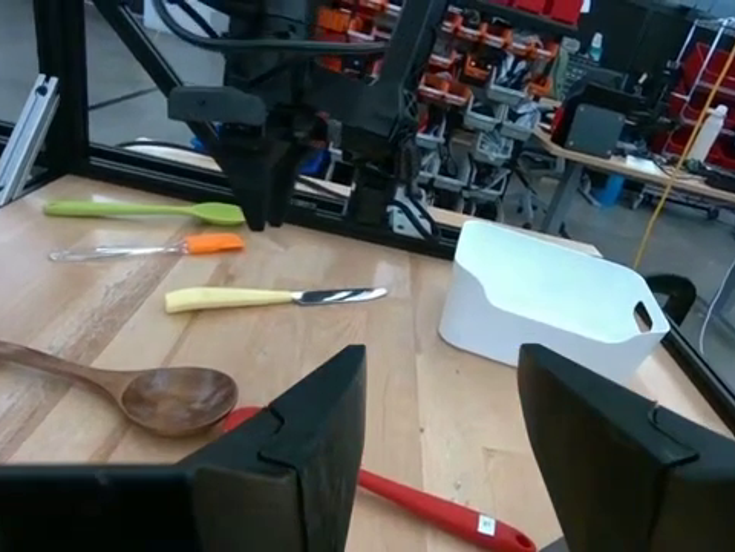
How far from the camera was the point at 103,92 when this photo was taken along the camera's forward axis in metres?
3.532

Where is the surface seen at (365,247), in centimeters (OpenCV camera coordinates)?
(-0.2, -3.4, 60.6)

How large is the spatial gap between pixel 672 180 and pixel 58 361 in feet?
7.257

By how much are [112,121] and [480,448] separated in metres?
3.392

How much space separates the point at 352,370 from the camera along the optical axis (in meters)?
0.090

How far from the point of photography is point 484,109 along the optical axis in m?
2.092

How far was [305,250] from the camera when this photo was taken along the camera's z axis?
0.564 meters

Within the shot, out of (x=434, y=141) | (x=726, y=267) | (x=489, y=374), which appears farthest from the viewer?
(x=726, y=267)

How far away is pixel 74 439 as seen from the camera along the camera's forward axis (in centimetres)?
29.6

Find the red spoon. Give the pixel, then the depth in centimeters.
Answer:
(421, 506), 29.1 centimeters

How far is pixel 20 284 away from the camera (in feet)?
1.337

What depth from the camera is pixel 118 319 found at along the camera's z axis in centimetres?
39.5

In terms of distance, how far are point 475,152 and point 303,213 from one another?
171.0 centimetres

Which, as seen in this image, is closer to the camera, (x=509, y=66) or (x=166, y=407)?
(x=166, y=407)

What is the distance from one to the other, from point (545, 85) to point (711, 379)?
186.5cm

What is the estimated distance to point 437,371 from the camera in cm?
42.4

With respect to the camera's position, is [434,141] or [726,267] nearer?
[434,141]

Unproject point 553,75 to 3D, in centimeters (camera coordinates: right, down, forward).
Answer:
(78.4, -84.1, 204.0)
